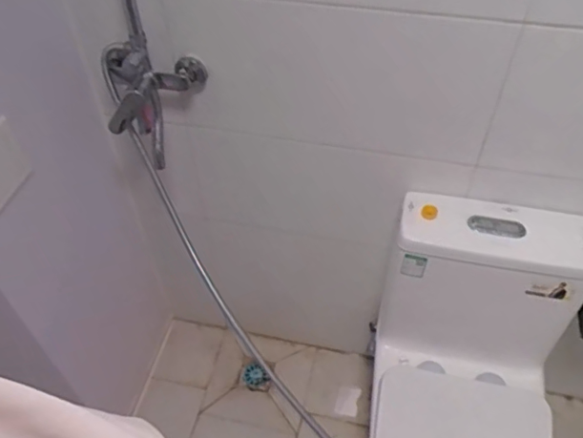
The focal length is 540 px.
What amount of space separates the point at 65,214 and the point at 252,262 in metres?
0.486

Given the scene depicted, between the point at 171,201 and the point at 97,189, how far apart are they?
0.559 feet

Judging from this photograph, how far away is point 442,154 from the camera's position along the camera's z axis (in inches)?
41.88

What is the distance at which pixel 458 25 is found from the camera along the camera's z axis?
2.888 feet

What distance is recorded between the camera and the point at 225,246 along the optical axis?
1396 mm

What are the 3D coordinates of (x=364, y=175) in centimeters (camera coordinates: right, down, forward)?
(15.3, -9.3, 114.2)

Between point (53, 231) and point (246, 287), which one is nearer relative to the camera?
point (53, 231)

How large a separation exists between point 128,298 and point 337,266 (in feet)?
1.857

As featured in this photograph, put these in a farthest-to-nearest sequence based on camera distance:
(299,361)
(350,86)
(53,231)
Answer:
1. (299,361)
2. (53,231)
3. (350,86)

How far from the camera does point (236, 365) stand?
5.429 ft

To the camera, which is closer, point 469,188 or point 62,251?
point 469,188

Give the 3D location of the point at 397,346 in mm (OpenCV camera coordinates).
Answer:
(255, 307, 1310)

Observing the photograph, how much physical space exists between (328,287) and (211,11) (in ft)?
2.850

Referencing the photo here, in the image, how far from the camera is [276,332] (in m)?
1.662

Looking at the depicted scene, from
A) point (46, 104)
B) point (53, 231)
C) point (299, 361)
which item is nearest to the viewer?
point (46, 104)

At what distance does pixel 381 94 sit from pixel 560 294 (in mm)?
523

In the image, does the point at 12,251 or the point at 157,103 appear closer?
the point at 157,103

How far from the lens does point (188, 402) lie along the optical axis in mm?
1617

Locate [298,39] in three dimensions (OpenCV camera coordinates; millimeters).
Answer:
(11, -307, 924)

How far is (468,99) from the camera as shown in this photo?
0.972 metres

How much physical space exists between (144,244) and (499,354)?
88.1cm

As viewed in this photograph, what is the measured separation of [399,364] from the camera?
129.6 cm

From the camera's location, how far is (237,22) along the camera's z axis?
89.3 cm
